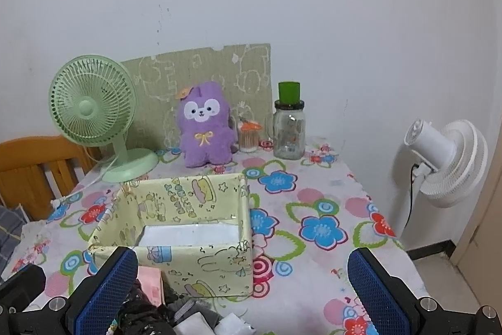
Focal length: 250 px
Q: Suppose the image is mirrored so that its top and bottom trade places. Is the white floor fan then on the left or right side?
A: right
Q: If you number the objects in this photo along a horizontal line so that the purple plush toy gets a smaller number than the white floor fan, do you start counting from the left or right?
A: left
